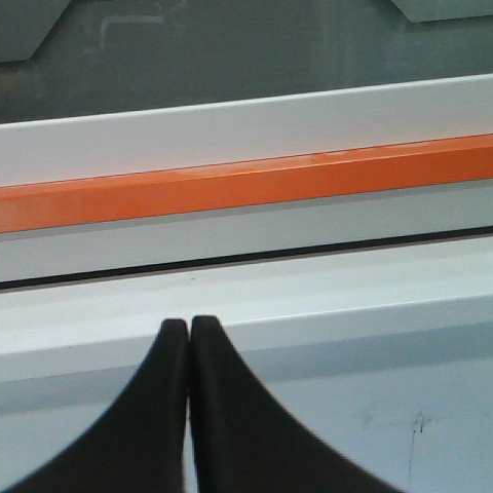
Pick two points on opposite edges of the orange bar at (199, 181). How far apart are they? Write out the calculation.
True size ≈ 2.6 cm
Opposite edges: (198, 167), (202, 209)
Apparent size = √((202 − 198)² + (209 − 167)²) = 42 px
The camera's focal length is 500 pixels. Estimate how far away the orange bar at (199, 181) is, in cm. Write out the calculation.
Depth = focal length × true size ÷ apparent size = 500 × 2.6 ÷ 42 = 31.0 cm
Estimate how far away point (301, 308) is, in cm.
28.9
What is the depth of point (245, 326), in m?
0.283
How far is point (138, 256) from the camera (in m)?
0.329
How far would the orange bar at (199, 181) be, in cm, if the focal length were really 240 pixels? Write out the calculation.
Depth = focal length × true size ÷ apparent size = 240 × 2.6 ÷ 42 = 14.9 cm
